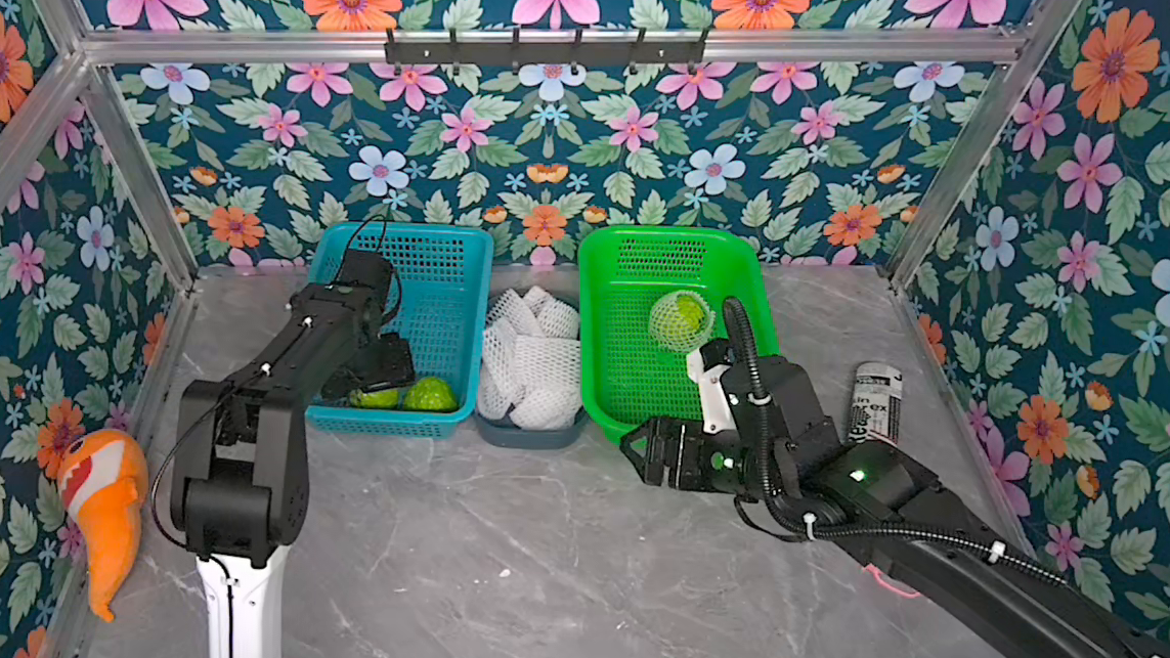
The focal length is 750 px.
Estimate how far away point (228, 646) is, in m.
0.616
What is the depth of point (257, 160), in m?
1.098
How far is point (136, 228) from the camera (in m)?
1.141
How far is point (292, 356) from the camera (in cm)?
65.6
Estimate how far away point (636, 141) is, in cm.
108.3
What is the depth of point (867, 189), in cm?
115.0
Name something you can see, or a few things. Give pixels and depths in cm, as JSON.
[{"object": "orange clownfish toy", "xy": [105, 507], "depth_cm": 88.4}, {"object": "grey bin of nets", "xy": [494, 434], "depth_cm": 101.1}, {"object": "black hook rail", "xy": [515, 51], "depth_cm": 93.5}]
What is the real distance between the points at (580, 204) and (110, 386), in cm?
73.9
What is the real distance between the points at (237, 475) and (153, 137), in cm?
67.6
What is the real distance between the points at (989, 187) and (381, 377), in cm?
88.4
